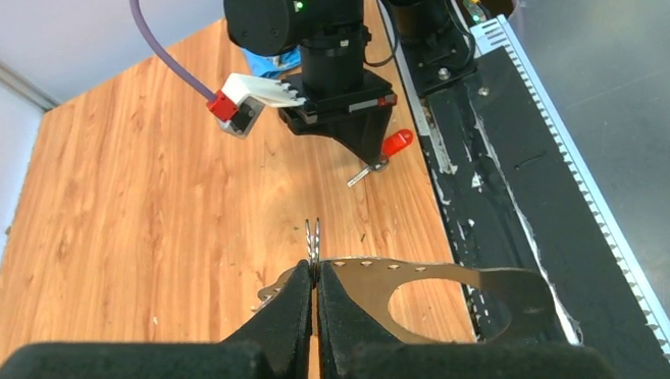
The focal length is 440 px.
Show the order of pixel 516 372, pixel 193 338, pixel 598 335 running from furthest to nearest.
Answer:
1. pixel 193 338
2. pixel 598 335
3. pixel 516 372

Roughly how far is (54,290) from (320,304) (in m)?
0.661

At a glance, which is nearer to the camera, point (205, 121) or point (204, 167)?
point (204, 167)

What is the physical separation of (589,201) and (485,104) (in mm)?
145

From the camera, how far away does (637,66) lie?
0.426 metres

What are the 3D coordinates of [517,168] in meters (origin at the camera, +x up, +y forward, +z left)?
(0.019, 0.421, -0.171)

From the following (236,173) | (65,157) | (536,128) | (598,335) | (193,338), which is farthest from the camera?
(65,157)

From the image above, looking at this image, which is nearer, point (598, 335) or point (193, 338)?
point (598, 335)

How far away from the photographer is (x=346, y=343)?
7.9cm

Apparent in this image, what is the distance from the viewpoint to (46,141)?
83.5cm

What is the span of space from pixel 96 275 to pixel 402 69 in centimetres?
49.3

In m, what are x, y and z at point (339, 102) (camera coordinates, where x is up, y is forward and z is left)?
(0.075, 0.386, -0.003)

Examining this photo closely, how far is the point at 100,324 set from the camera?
0.545 m

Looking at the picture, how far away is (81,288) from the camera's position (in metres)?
0.591

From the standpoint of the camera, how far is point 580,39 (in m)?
0.466

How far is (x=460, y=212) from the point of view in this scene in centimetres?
42.6

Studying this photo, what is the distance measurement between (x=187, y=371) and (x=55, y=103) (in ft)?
3.592

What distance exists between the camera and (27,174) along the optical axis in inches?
31.92

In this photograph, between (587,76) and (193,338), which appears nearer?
(587,76)

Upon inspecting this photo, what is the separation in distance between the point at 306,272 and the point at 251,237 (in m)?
0.395

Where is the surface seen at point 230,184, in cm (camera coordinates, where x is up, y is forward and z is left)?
(0.5, 56.8, 13.6)

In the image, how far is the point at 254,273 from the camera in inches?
19.14

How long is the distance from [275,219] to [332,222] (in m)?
0.075
